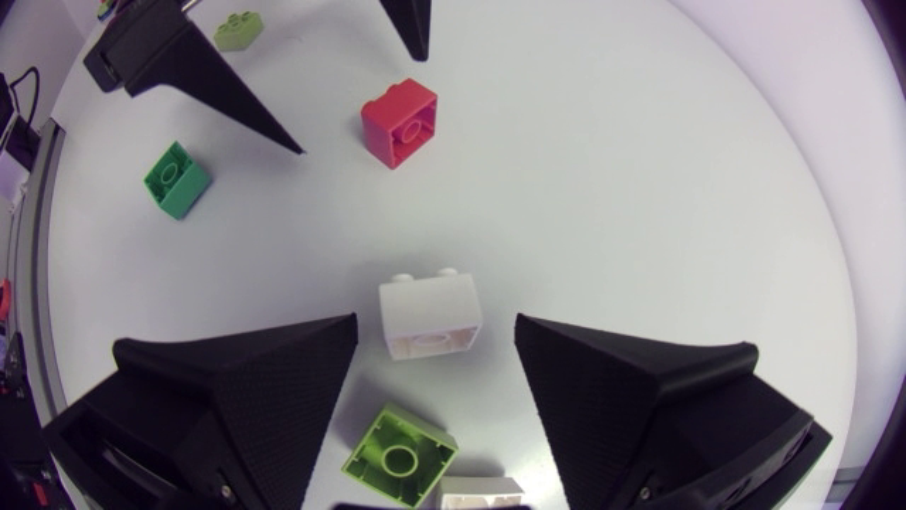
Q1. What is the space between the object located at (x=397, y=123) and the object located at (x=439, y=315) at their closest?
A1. 5.9cm

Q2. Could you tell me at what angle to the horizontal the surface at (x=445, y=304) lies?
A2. 13°

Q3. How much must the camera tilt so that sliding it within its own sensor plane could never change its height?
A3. 18°

